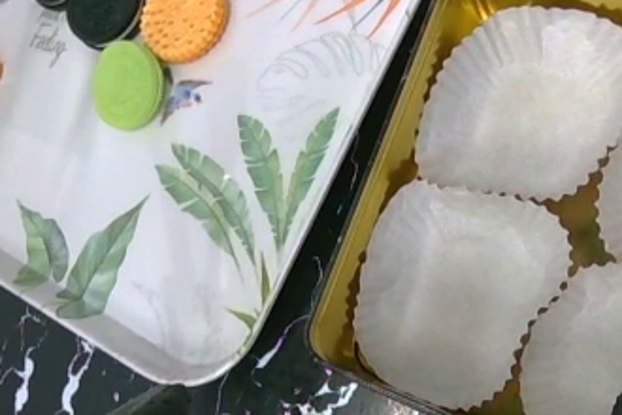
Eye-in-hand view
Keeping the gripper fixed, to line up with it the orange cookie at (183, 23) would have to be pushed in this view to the right.
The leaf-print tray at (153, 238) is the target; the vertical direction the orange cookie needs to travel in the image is down.
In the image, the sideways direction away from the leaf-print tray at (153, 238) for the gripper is right.
